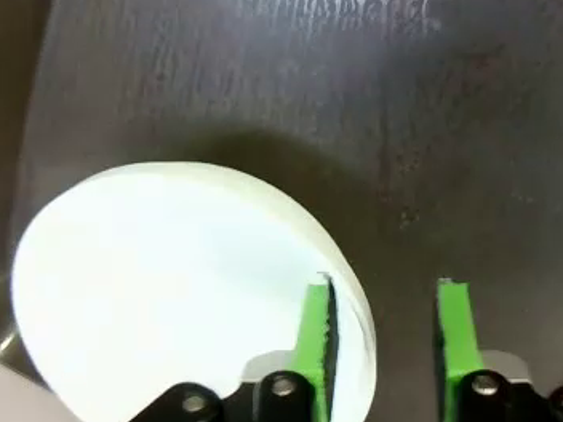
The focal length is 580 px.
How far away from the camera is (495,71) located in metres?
0.17

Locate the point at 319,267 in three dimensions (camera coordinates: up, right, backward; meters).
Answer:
(-0.015, 0.010, -0.151)

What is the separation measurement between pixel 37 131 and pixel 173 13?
0.07m

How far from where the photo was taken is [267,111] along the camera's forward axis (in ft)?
0.61

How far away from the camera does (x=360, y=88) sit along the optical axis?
7.04 inches

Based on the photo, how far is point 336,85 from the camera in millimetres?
180

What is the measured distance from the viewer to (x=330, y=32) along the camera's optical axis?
0.567 feet

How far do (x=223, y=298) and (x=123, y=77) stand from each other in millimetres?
83

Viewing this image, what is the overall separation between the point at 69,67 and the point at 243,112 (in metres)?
0.07

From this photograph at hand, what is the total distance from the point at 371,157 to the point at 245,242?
2.23 inches

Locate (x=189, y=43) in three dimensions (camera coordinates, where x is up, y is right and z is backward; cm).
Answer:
(5.4, -3.1, -18.3)

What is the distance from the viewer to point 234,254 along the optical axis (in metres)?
0.16

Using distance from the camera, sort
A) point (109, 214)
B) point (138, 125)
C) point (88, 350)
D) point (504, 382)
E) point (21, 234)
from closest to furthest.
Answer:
point (504, 382)
point (109, 214)
point (88, 350)
point (138, 125)
point (21, 234)

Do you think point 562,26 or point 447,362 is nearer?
point 447,362

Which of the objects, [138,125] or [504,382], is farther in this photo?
[138,125]

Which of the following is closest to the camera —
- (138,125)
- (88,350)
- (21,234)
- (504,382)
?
(504,382)

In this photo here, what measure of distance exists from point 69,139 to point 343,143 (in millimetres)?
101

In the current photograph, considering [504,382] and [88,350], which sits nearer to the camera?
[504,382]

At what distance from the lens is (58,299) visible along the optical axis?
0.17 metres

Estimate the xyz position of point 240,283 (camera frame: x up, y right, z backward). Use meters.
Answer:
(-0.021, -0.012, -0.165)

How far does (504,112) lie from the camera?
0.567 ft

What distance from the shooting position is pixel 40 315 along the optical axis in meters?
0.17
